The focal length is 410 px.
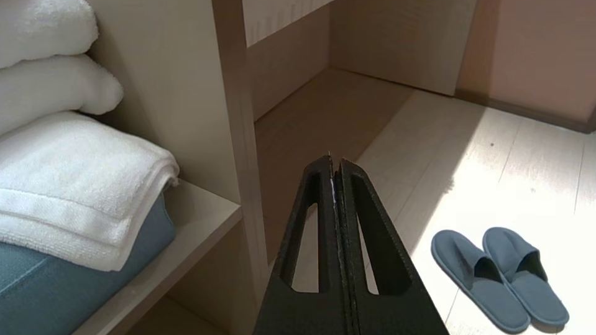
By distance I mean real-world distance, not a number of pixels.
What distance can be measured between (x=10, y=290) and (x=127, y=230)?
3.52 inches

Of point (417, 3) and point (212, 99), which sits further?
point (417, 3)

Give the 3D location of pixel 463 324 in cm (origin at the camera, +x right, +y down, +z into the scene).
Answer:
(33.7, 31.9, 80.0)

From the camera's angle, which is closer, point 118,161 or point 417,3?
point 118,161

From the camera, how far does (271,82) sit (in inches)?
55.53

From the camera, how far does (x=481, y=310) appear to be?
32.44 inches

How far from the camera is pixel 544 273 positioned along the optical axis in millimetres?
877

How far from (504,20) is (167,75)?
126.2 centimetres

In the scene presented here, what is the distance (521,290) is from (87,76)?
89.0 cm

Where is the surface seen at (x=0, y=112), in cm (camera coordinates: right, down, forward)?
(-26.0, -4.8, 35.1)

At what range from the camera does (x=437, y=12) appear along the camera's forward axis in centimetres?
138.8

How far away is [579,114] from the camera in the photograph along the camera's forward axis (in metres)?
1.327

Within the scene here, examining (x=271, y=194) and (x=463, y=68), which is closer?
(x=271, y=194)

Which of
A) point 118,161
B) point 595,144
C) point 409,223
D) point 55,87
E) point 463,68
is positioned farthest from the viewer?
point 463,68

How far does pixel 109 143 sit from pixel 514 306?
827 millimetres

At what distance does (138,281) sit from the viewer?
37.8 cm

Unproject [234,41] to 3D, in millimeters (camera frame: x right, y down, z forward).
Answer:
(-56, -111, 364)

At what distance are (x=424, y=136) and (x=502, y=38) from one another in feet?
1.356

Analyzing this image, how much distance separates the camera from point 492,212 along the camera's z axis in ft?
3.449

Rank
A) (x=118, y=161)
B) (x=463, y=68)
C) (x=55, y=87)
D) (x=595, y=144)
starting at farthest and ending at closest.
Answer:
1. (x=463, y=68)
2. (x=595, y=144)
3. (x=55, y=87)
4. (x=118, y=161)

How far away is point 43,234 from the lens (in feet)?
0.982

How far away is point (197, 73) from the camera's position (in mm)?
379

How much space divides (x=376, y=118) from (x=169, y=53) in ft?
3.609
